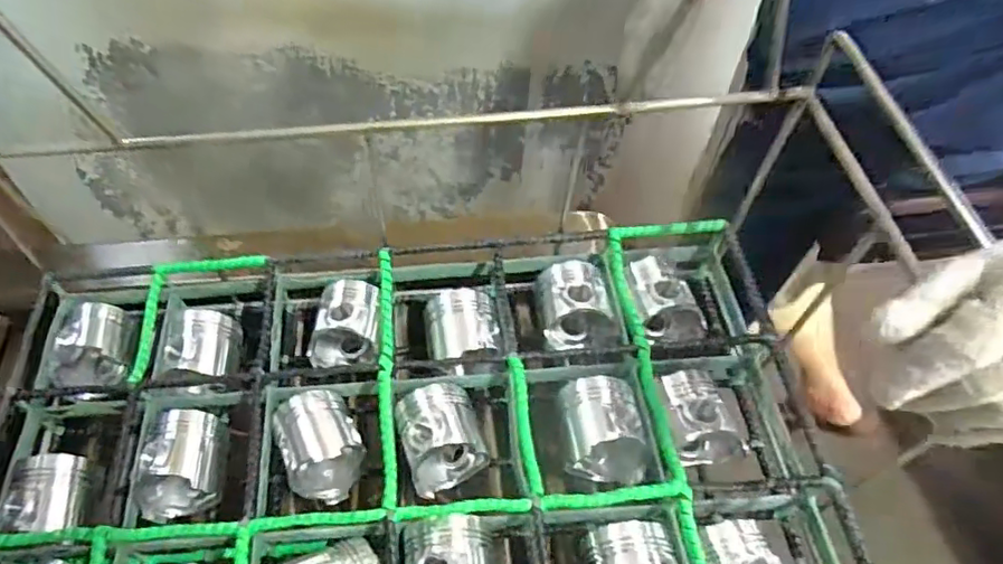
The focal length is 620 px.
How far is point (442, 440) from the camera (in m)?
0.61
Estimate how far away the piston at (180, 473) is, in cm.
63.9
